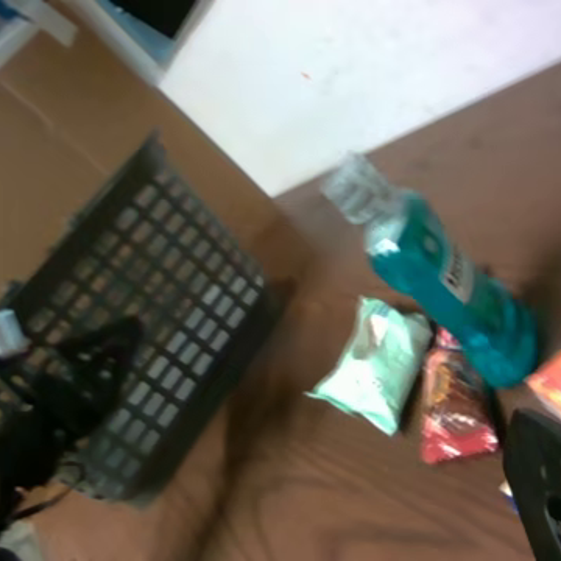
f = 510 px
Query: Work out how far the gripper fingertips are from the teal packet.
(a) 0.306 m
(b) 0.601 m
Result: (a)
